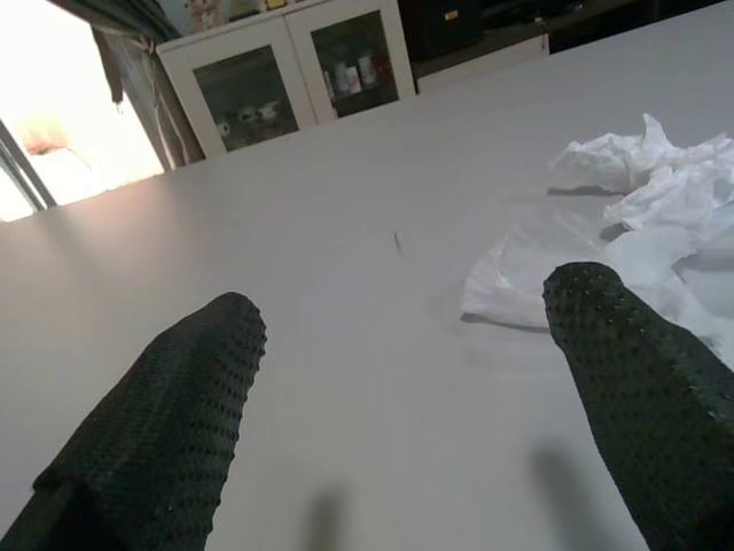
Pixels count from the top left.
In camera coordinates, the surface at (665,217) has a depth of 23.5cm.
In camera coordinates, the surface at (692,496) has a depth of 6.0cm.
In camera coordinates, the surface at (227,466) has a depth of 8.1cm.
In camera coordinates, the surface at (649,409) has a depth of 6.8cm.
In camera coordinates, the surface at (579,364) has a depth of 8.9cm.
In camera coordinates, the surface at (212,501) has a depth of 7.3cm.
